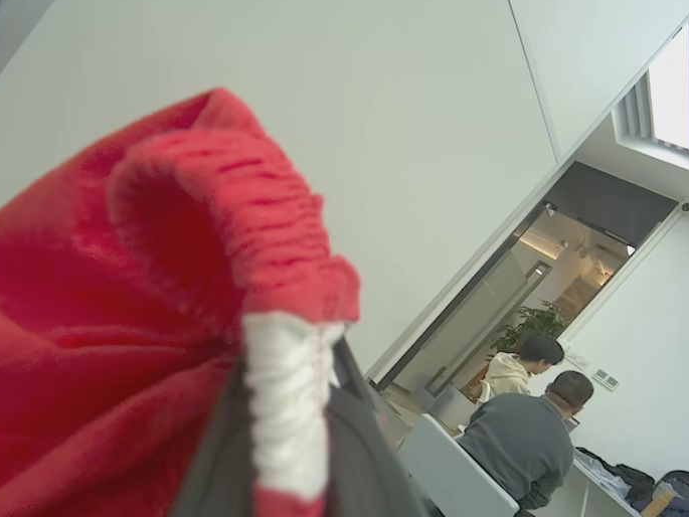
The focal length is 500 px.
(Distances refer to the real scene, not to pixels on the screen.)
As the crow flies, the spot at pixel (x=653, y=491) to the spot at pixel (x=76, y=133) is 3855 millimeters.
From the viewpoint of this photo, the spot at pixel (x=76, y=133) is 545 millimeters away.
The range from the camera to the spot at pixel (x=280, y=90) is 680 millimeters.
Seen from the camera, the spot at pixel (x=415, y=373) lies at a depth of 4667 millimeters.
